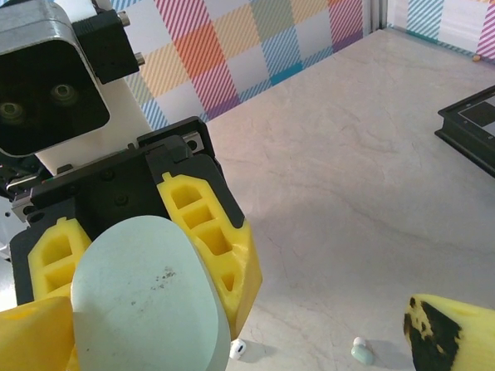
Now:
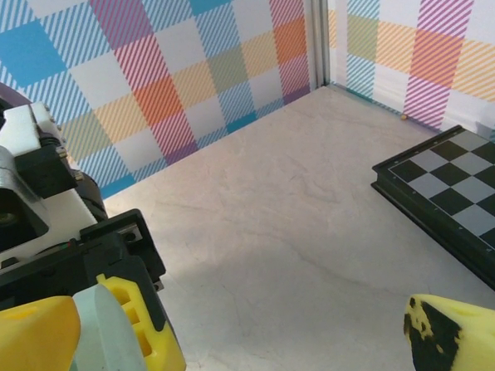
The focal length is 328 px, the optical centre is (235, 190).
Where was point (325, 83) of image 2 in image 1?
[381, 26]
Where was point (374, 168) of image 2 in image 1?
[440, 112]
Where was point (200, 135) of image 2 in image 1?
[243, 89]
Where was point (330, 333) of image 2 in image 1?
[386, 287]
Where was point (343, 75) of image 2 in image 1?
[403, 15]
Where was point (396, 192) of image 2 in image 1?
[467, 138]
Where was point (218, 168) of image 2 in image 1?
[262, 121]
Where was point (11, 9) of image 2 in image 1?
out of view
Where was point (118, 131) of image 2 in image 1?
[159, 84]
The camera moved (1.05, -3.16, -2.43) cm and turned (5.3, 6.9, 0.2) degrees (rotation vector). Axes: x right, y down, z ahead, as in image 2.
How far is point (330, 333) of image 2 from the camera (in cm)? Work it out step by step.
Same point in image 1: (386, 287)
Lens distortion: small
Corrected for the turn = (386, 287) rotated by (-5.3, -6.9, -0.2) degrees = (345, 315)
Parallax in y = 315 - 333 = -18 px
Pixels from centre = 315 - 190 = 125 px
Depth = (focal length * move down - pixels from centre * move ahead) / parallax = (328 * (-3.16) - 125 * (-2.43)) / (-18) = (-1036.48 - (-303.75)) / (-18) = -732.73 / (-18) = 40.7 cm
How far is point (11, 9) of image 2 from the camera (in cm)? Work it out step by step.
Same point in image 1: out of view, so can't triangulate
Depth by eye: about 51.4 cm
